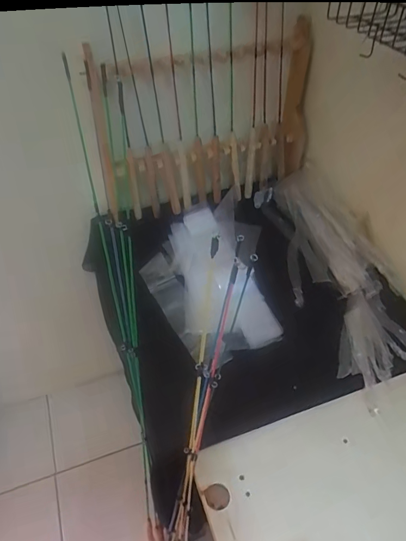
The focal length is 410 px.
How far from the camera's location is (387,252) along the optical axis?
826 millimetres

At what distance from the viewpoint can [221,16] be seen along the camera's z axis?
84.5 centimetres

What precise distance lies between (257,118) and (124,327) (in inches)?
27.71

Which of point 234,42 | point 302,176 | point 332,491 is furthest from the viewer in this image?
point 302,176

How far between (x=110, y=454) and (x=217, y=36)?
119.3cm

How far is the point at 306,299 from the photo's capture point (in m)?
0.812

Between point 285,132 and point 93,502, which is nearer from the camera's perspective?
point 285,132

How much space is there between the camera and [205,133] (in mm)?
991

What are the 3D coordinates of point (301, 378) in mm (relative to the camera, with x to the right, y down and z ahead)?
(166, 182, 694)

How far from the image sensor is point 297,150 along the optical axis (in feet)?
3.494

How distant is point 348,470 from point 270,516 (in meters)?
0.134

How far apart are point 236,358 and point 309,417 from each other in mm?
151

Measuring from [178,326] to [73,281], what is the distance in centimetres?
44.5

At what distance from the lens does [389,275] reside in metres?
0.797

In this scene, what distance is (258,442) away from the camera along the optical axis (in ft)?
2.072

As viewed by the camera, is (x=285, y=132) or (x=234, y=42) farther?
(x=285, y=132)

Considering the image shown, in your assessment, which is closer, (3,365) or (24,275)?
(24,275)

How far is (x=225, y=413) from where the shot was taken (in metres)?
0.657

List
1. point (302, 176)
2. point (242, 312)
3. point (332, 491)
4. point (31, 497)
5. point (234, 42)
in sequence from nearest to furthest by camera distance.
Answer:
point (332, 491) → point (242, 312) → point (234, 42) → point (302, 176) → point (31, 497)

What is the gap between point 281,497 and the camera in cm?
58.6

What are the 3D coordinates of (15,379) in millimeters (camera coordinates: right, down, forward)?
(-601, 348, 1320)

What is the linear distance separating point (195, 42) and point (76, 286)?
66.4 cm

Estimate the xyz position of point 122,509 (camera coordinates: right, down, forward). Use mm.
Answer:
(-254, 757, 1303)
